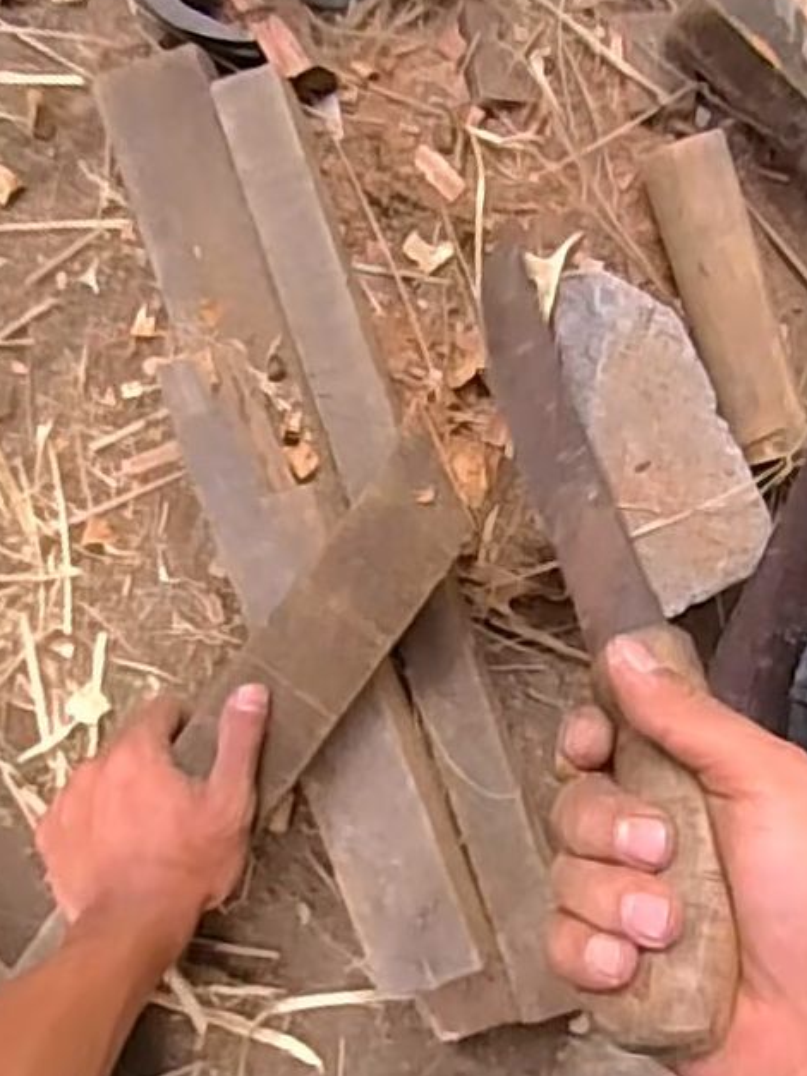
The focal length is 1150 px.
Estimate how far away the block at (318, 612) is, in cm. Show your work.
Edge pixels: (431, 439), (190, 774)
True size ≈ 19.9 cm
Size in pixels = √((431 − 190)² + (774 − 439)²) = 413 px
Depth = focal length × true size / size in pixels = 1150 × 19.9 / 413 = 55.4 cm
